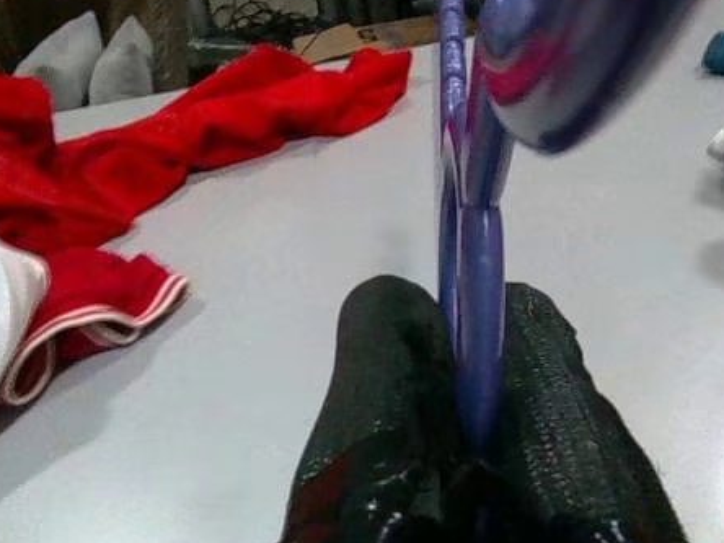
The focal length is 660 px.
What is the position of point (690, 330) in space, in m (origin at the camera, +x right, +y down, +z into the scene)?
(0.143, 0.026, 0.283)

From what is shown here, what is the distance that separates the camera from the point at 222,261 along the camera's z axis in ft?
1.300

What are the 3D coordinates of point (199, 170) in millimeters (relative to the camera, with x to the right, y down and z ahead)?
(-124, -78, 523)

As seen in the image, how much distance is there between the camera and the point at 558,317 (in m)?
0.079

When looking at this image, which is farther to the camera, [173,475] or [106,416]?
[106,416]

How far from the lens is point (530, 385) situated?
0.067 m

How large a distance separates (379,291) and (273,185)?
0.412 metres

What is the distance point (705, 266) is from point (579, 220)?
0.076 meters

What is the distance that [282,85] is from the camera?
558 mm

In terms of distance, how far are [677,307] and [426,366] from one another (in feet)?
0.877

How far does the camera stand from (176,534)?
23.8 centimetres

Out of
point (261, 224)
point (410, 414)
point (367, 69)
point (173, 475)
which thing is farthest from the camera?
point (367, 69)

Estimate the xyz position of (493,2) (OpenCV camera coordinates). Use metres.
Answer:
(0.012, -0.025, 0.061)

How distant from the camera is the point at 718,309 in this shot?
29.1 cm

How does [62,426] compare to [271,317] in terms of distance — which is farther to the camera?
[271,317]

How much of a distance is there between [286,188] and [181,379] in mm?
198

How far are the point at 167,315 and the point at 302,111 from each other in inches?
9.31

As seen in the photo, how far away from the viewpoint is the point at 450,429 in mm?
65

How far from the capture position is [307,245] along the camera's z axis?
15.66 inches

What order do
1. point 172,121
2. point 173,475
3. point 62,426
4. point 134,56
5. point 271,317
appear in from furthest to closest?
point 134,56
point 172,121
point 271,317
point 62,426
point 173,475

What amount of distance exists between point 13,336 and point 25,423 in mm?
41

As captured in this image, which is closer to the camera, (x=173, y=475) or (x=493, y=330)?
(x=493, y=330)

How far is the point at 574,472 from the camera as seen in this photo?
58mm
